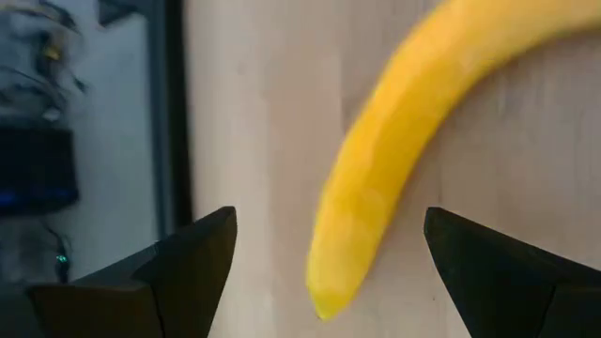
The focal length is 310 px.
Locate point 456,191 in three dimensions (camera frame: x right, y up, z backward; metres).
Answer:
(0.068, -0.008, -0.135)

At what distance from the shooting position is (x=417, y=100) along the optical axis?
0.370 ft

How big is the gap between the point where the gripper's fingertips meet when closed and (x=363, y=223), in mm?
22

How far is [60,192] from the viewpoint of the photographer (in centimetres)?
28.4

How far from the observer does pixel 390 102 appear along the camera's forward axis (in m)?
0.12

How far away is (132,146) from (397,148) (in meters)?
0.21

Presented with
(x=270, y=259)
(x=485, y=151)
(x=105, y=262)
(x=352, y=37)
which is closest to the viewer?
(x=485, y=151)

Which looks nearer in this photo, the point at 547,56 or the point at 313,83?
the point at 547,56

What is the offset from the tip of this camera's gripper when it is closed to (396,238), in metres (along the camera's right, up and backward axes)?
(0.036, -0.013, -0.038)

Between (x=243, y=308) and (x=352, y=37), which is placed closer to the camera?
(x=352, y=37)

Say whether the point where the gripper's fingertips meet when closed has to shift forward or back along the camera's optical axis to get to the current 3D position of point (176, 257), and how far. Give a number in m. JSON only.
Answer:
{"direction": "back", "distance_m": 0.039}

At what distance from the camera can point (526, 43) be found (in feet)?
0.35

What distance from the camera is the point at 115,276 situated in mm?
62

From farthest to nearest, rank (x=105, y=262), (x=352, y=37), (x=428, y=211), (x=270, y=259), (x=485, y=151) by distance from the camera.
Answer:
(x=105, y=262), (x=270, y=259), (x=352, y=37), (x=485, y=151), (x=428, y=211)

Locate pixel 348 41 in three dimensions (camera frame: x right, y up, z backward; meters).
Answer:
(0.024, 0.067, -0.155)

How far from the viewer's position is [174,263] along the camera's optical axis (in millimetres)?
68

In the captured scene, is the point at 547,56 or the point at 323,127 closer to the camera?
the point at 547,56

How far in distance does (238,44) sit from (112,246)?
20.0 cm

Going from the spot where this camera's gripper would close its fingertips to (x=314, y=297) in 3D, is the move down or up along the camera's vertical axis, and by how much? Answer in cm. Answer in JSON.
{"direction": "down", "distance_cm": 4.0}

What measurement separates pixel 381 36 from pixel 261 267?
145 mm

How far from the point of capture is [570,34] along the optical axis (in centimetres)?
11.4

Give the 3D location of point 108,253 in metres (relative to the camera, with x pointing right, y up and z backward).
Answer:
(-0.168, -0.070, -0.260)

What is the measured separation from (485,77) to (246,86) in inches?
5.00

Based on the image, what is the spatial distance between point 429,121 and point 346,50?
6.4cm

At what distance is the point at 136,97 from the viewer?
22.9cm

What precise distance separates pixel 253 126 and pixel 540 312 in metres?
0.16

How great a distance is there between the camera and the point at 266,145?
18.1cm
